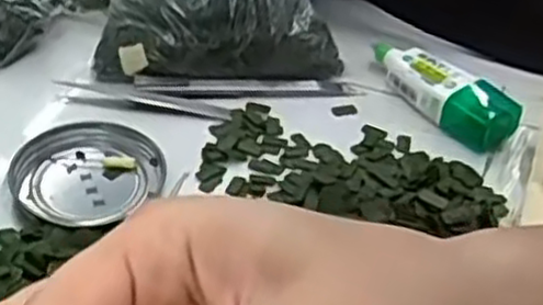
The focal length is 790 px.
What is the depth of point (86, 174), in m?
0.415
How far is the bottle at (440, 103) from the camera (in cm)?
45.4
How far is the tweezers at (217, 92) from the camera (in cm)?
46.3
